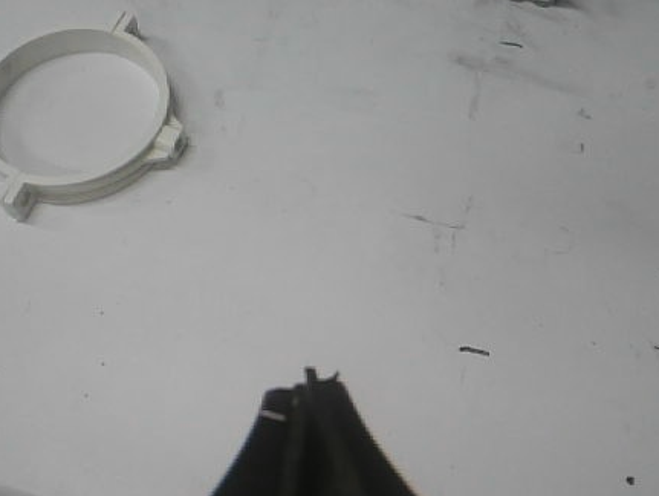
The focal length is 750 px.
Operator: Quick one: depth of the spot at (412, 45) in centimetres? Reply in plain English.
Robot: The estimated depth of the spot at (412, 45) from the camera is 49.6 centimetres.
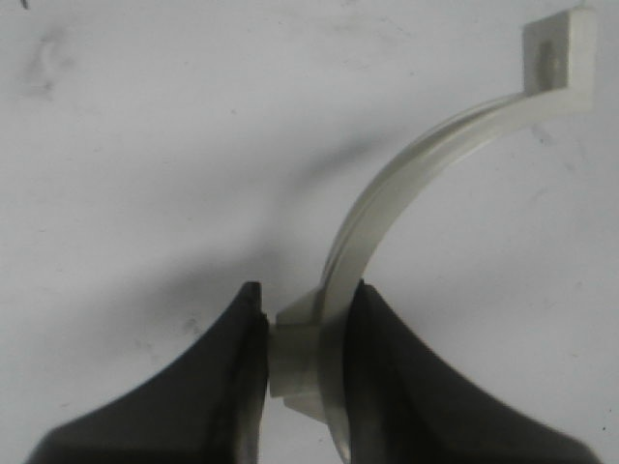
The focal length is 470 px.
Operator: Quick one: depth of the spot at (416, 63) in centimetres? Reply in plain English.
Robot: The estimated depth of the spot at (416, 63) from the camera is 22.3 centimetres.
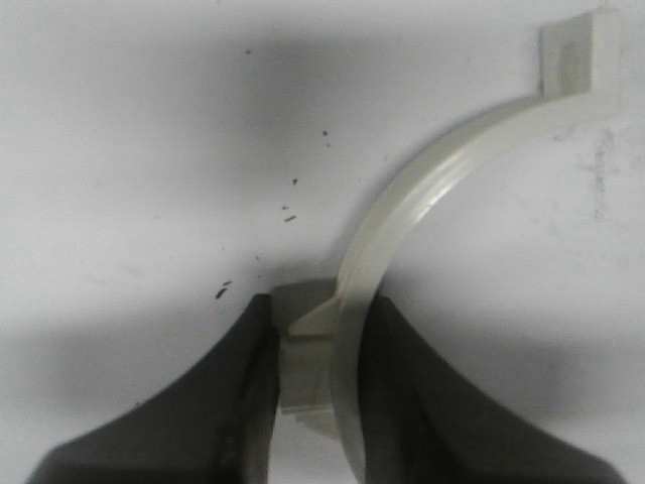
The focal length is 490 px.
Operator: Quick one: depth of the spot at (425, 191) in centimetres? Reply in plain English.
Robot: The estimated depth of the spot at (425, 191) from the camera is 11.4 centimetres.
